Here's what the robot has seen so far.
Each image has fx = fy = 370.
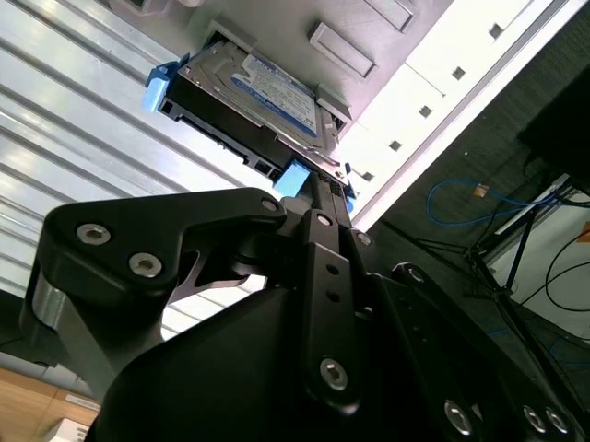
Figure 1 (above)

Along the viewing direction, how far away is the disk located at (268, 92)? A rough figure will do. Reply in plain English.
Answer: Around 22 centimetres.
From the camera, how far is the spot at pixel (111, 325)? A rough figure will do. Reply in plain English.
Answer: About 7 centimetres from the camera.
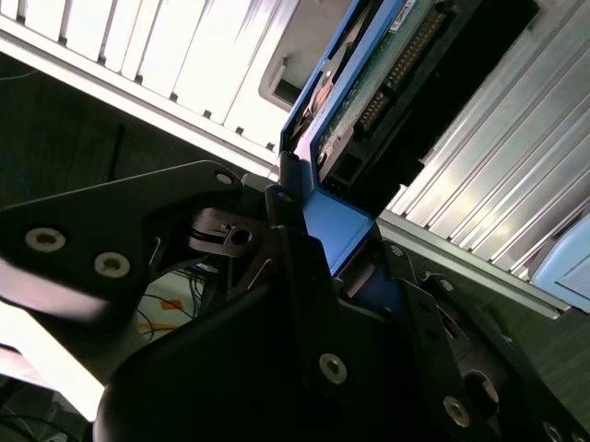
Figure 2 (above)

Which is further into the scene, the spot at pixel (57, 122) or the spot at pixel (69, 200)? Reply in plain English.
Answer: The spot at pixel (57, 122), I'd say.
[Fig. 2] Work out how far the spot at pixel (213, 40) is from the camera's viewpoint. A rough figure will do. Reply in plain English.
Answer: Close to 37 centimetres.
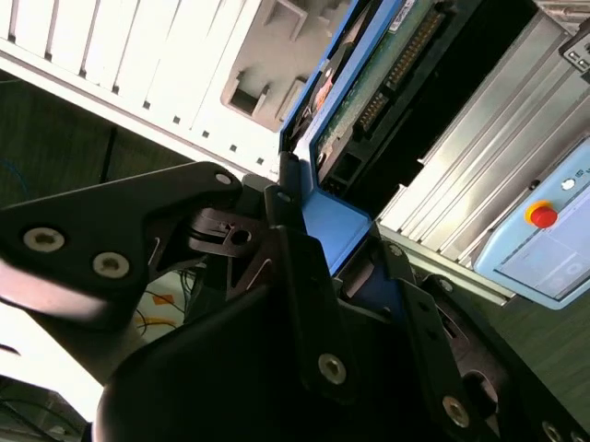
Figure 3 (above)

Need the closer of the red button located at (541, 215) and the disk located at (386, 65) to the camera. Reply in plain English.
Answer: The disk.
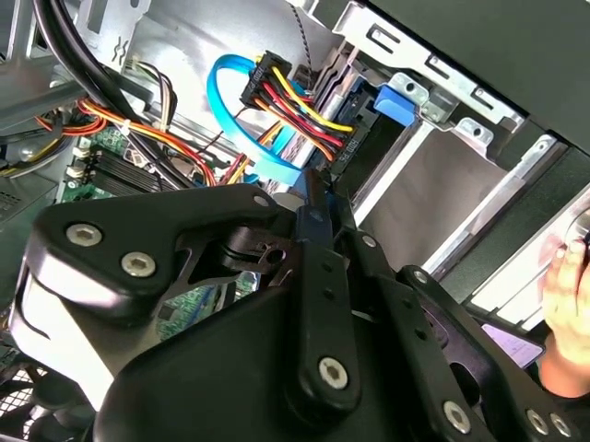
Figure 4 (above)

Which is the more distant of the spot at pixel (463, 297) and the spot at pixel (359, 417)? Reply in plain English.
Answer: The spot at pixel (463, 297) lies farther out.
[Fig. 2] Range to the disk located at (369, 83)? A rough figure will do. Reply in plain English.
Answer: Its depth is about 13 centimetres.
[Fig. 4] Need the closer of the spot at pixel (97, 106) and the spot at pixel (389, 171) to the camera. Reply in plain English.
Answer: It looks like the spot at pixel (389, 171) is nearer.
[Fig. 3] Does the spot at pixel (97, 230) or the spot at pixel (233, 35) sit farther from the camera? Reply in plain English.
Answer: That's the spot at pixel (233, 35).
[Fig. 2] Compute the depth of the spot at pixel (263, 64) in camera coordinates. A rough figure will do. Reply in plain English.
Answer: About 38 centimetres from the camera.
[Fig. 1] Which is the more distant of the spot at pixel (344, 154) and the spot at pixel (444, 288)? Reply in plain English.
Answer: The more distant is the spot at pixel (444, 288).
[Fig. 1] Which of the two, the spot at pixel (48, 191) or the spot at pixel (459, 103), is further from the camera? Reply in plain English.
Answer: Looks like the spot at pixel (48, 191).
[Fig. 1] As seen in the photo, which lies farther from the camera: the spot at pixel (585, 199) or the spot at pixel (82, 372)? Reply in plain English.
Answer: The spot at pixel (585, 199) is the farther one.
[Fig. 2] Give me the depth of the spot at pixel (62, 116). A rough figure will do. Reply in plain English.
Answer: Somewhere near 122 centimetres.
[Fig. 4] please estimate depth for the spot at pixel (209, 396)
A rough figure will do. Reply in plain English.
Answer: It's roughly 6 centimetres from the lens.
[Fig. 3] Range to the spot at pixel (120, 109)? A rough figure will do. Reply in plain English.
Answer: The spot at pixel (120, 109) sits about 46 centimetres away.
